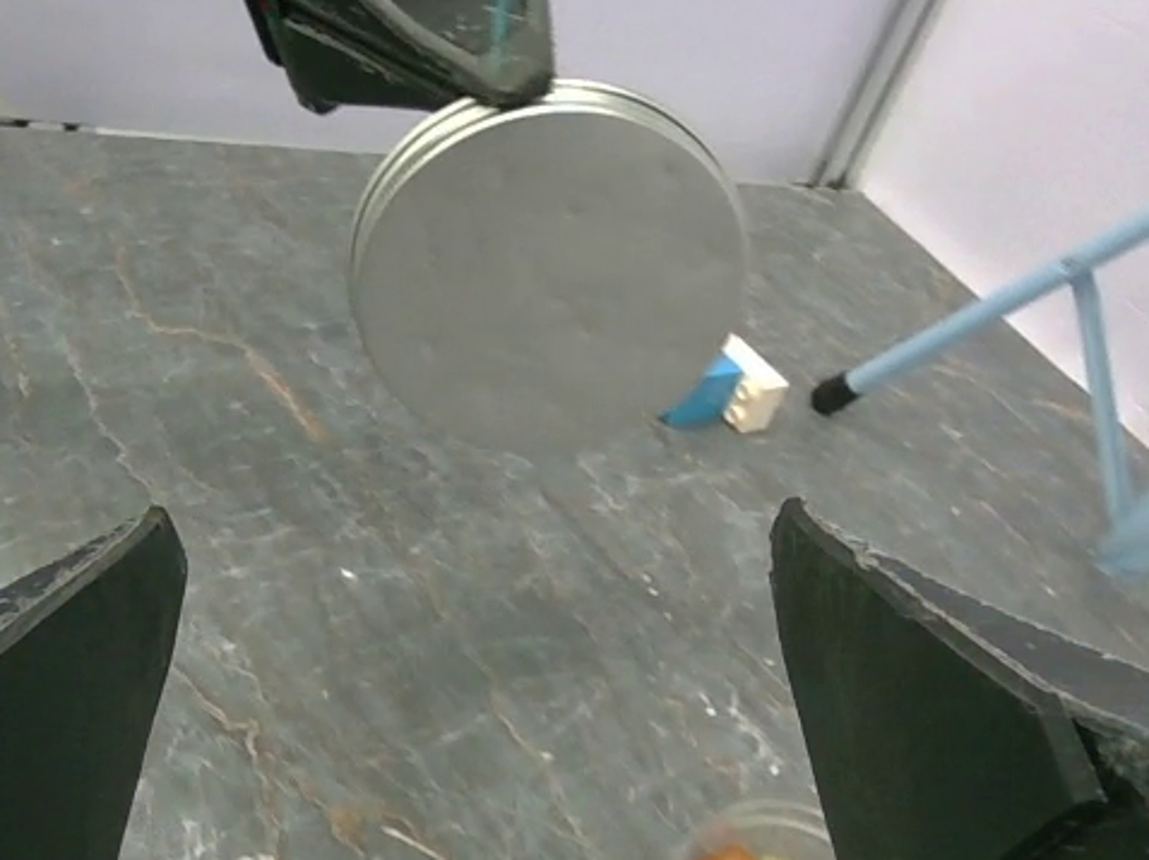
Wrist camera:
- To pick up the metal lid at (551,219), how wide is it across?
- 7.9 centimeters
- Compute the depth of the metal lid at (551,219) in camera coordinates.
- 20.1 centimeters
